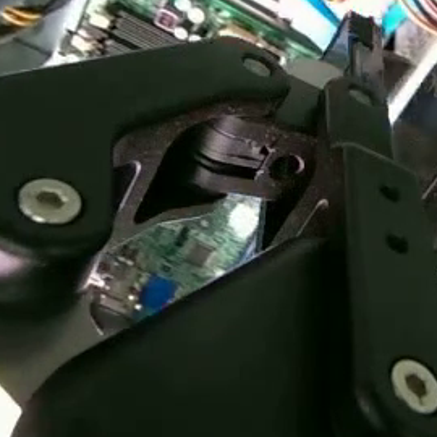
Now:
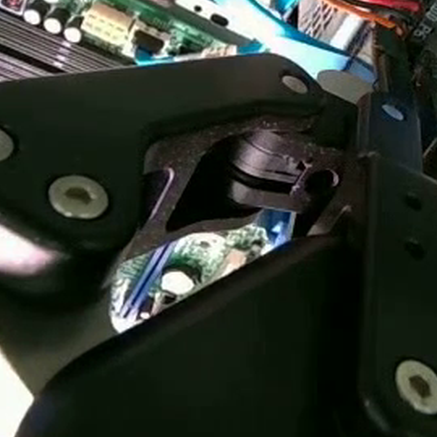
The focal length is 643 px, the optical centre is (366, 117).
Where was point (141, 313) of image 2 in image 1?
hidden
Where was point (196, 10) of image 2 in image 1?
[308, 34]
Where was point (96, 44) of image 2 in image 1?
hidden
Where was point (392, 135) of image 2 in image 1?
moved
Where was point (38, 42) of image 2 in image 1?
hidden
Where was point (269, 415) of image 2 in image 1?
on the gripper
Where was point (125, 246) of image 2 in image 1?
on the gripper
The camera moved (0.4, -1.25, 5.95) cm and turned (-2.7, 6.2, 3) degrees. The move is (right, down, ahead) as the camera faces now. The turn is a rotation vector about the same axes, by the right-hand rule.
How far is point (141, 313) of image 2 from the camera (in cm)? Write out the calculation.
Match in image 1: hidden, so can't triangulate
Depth by eye ~ 40.1 cm
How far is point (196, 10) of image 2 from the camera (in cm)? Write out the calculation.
Match in image 1: (308, 34)
Lens distortion: small
With the camera's turn undone = (308, 34) rotated by (2.7, -6.2, -3) degrees = (231, 6)
Shift in x = 231 - 196 = 35 px
Pixels from centre = 231 - 366 = -135 px
Depth = (focal length * move right - pixels from centre * move ahead) / shift = (643 * 0.4 - (-135) * 5.95) / 35 = (257.2 - (-803.25)) / 35 = 1060.45 / 35 = 30.3 cm
